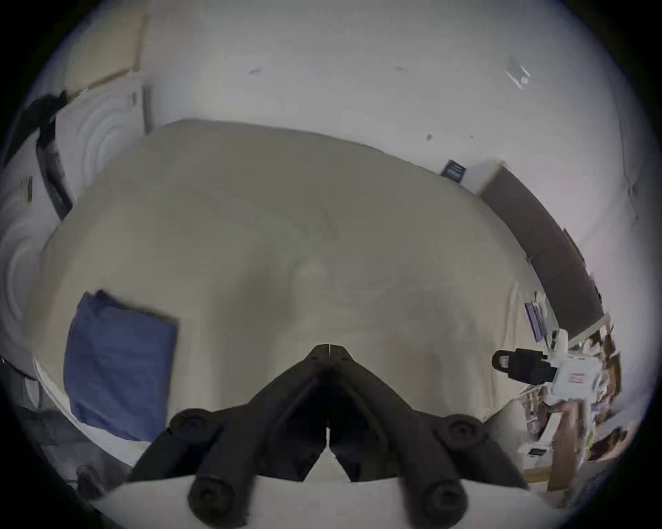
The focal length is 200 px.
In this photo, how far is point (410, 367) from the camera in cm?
26.8

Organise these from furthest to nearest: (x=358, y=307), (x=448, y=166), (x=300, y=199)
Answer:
(x=448, y=166)
(x=300, y=199)
(x=358, y=307)

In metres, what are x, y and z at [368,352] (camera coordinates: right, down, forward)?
(0.054, 0.128, 0.265)

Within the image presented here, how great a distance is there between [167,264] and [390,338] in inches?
14.93

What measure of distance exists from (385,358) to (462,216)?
0.748 meters

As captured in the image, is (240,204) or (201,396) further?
(240,204)

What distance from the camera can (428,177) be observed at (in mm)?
885

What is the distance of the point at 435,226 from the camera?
1.815ft

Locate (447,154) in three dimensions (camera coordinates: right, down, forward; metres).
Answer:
(0.713, -0.684, 0.945)

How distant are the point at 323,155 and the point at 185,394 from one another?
751mm

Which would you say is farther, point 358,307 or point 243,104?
point 243,104

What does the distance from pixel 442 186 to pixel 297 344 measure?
1.043 metres

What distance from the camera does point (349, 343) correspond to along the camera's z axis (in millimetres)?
266

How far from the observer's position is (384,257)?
15.34 inches

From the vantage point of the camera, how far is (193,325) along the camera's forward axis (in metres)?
0.212

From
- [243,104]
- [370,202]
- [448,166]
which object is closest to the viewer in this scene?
[370,202]

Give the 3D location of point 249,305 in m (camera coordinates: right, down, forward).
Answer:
(-0.115, 0.056, 0.255)

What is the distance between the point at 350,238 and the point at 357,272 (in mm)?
84

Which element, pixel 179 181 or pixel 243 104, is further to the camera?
pixel 243 104

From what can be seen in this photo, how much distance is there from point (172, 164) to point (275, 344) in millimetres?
567

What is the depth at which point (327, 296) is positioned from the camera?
30.1 centimetres

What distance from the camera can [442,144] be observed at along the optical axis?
2.931ft

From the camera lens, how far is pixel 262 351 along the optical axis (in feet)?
0.741
